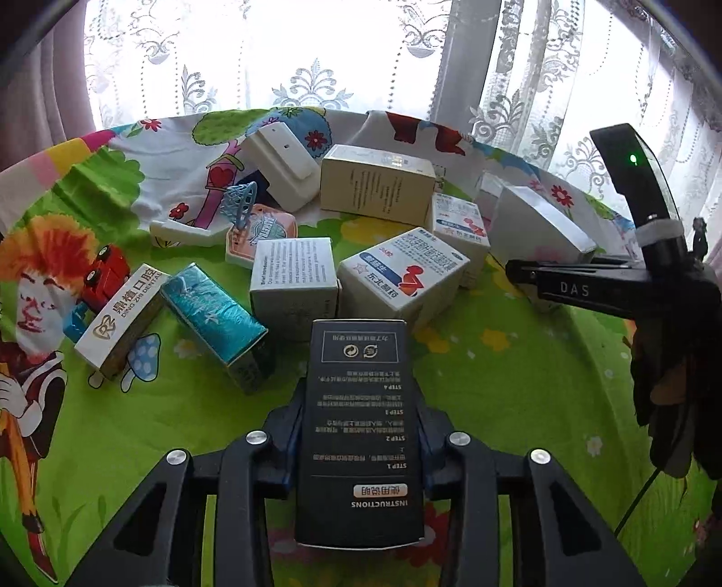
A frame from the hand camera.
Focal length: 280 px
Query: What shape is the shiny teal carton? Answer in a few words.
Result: A rectangular box
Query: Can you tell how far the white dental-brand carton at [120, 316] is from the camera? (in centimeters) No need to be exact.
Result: 12 cm
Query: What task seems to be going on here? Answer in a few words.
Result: Picking up a box with a gripper
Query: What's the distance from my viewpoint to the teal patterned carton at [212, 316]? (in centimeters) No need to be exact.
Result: 11 cm
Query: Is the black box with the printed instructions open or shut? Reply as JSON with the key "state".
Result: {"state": "shut"}
